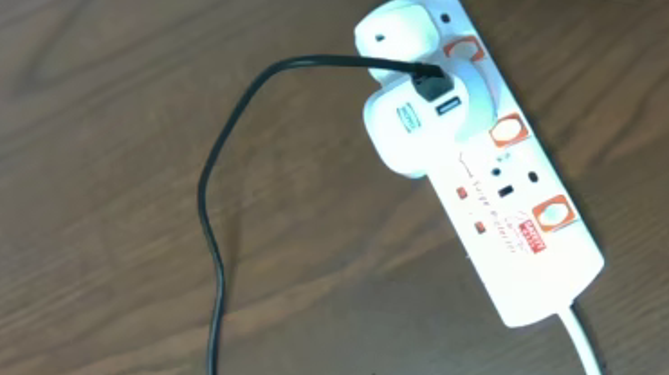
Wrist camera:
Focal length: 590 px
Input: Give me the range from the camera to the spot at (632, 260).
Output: 31.3 cm
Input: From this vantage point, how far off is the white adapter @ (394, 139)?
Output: 31.1 cm
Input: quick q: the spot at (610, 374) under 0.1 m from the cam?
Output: No
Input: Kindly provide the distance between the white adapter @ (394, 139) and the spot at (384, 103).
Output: 2.0 cm
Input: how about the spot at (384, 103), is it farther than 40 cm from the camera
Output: No
